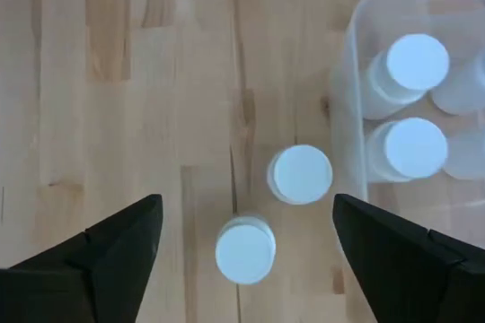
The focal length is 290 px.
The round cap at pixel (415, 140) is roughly 36 millimetres across.
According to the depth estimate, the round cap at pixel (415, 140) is 170 millimetres from the camera.
